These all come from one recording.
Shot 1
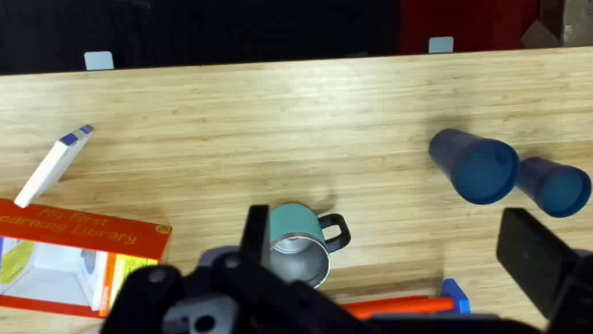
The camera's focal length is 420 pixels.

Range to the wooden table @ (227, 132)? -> 24.0 inches.
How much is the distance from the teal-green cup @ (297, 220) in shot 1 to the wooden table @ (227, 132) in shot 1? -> 6.3 inches.
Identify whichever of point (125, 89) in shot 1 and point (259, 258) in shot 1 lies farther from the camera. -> Point (125, 89) in shot 1.
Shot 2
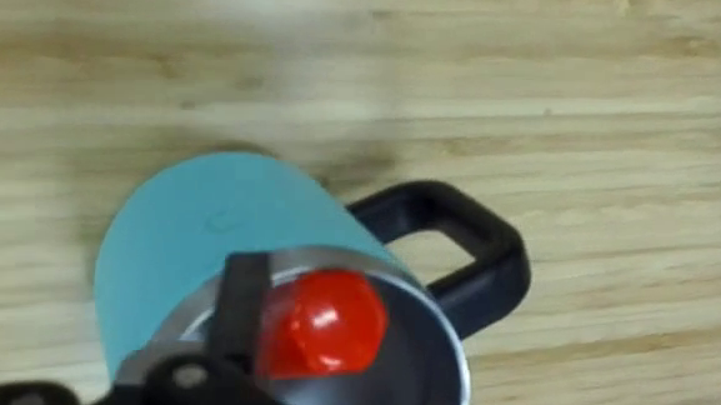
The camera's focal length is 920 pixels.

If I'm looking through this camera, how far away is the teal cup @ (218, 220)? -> 10.1 inches.
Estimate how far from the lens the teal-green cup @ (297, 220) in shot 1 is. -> 23.0 inches.
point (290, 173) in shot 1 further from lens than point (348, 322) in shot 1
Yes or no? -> Yes.
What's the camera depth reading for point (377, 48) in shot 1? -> 53.0 inches.
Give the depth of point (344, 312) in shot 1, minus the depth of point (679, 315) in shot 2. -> -13.0 inches.
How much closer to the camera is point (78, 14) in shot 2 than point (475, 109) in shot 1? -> 13.3 inches.
